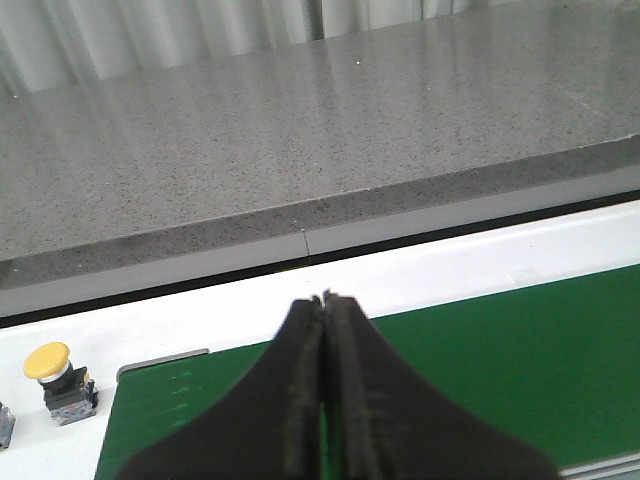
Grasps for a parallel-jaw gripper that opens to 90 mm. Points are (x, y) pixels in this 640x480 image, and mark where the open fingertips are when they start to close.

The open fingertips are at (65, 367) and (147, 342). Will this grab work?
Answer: No

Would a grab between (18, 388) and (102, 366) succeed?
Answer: Yes

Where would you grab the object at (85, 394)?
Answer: [[28, 386], [92, 370]]

